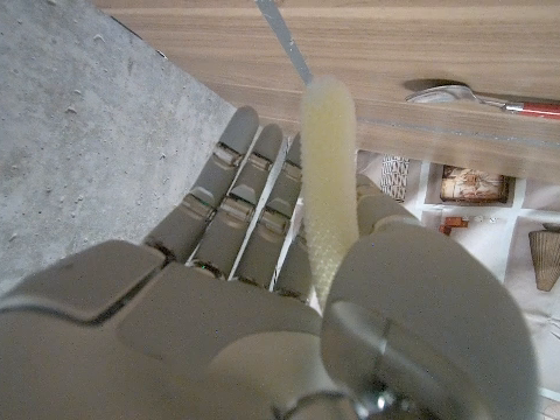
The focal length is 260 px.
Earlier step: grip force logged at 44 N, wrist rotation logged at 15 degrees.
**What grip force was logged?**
44 N

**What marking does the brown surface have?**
It has a wood-grain pattern of fine streaks.

**At what distance from the camera does the spot at x=244, y=43 appear? Tell me briefly.**
Roughly 30.1cm.

**camera to the spot at x=44, y=249 distance pls
Tell me briefly.**
The depth is 30.8cm.

**Estimate how far from the lens the spot at x=245, y=34 is. Tell me briefly.**
It's roughly 28.0cm from the lens.

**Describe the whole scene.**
A grey robotic hand with jointed fingers is in the foreground, with a pale yellow, fuzzy-looking cylinder in front of it. Behind it are a wood-grain surface with a red-handled spoon and a light sheet printed with pictures. A mottled grey surface fills the upper left.

**Relative to the camera, is the spoon at x=519, y=105 farther off than the spot at x=446, y=156?**
nope

